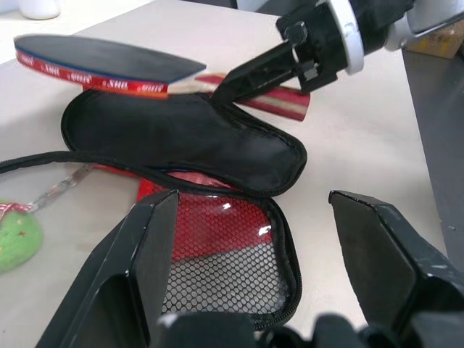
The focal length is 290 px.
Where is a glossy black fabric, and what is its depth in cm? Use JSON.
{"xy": [181, 132], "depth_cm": 30.5}
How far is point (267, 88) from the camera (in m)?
0.225
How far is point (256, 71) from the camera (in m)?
0.215
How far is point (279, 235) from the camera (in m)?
0.219
